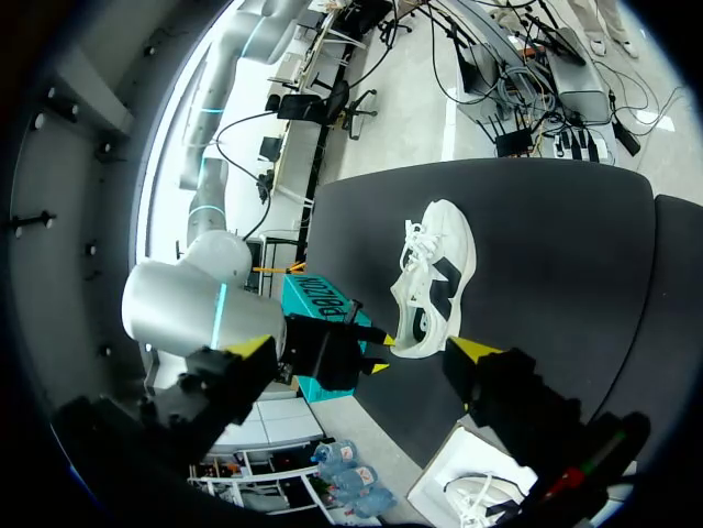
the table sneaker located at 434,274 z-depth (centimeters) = 36.0
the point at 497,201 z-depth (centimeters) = 34.0
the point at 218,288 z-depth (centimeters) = 21.8
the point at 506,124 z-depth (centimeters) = 82.4
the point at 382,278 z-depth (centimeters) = 60.4
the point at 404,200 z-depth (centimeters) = 55.3
